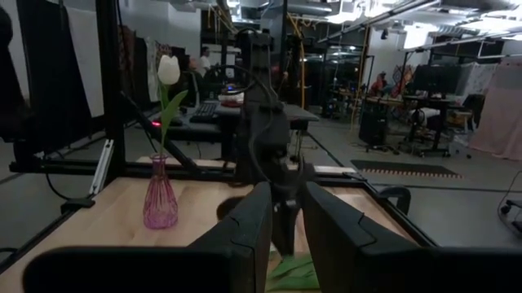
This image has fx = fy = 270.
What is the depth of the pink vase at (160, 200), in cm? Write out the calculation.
Actual size ≈ 14.3 cm
Endpoints: (160, 155), (160, 228)
Apparent size = 228 - 155 = 73 px
Distance from the camera = focal length * actual size / apparent size = 270 * 14.3 / 73 = 52.9 cm
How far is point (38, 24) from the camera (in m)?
2.52
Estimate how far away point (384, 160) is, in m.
3.78
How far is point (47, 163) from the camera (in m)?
0.72
